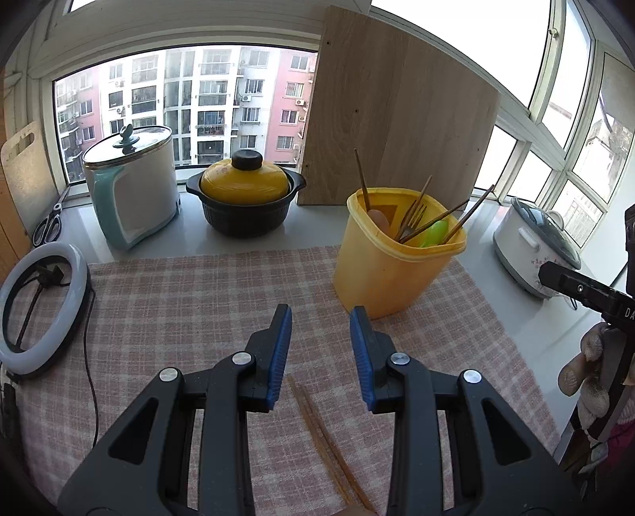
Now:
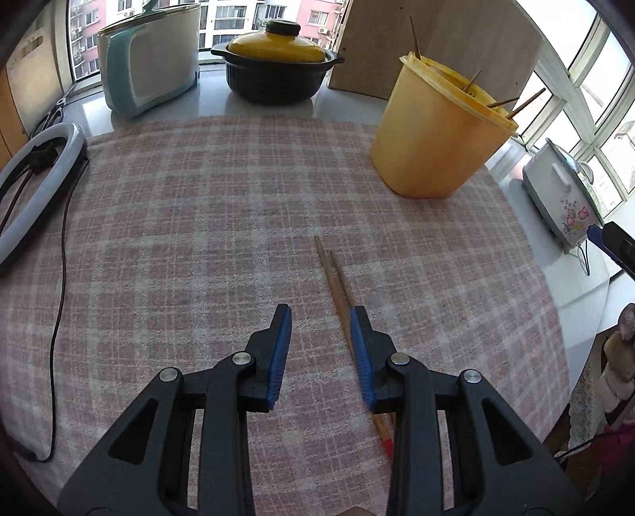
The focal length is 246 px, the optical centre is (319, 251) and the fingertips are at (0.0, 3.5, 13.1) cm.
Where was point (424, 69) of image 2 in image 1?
[365, 219]
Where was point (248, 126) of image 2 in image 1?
[226, 268]
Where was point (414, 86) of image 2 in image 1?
[359, 235]
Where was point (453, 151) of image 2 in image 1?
[399, 282]
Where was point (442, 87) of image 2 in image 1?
[379, 241]
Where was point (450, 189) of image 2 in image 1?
[409, 301]
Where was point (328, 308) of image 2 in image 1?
[301, 427]
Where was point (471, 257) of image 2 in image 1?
[431, 359]
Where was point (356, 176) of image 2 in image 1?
[321, 310]
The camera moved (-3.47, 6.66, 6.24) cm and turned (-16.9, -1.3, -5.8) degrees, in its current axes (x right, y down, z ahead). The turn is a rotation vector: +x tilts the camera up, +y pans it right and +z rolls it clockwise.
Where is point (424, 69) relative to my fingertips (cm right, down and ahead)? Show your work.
In image 1: (365, 219)
Lens distortion: too large to triangulate
Estimated depth ≈ 15.5 cm
Right of the camera ≈ 9.2 cm
Down from the camera ≈ -15.8 cm
From the fingertips = (right, down, depth) - fingertips = (9.2, -15.8, 15.5) - (0.0, 3.5, 13.1) = (9.2, -19.3, 2.4) cm
Is that point where the fingertips would close? no
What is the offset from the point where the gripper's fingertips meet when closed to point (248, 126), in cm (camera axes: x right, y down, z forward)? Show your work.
In image 1: (226, 268)
Lens distortion: too large to triangulate
Estimated depth ≈ 26.5 cm
Right of the camera ≈ -8.7 cm
Down from the camera ≈ -15.4 cm
From the fingertips = (right, down, depth) - fingertips = (-8.7, -15.4, 26.5) - (0.0, 3.5, 13.1) = (-8.7, -18.9, 13.4) cm
Is that point where the fingertips would close? no
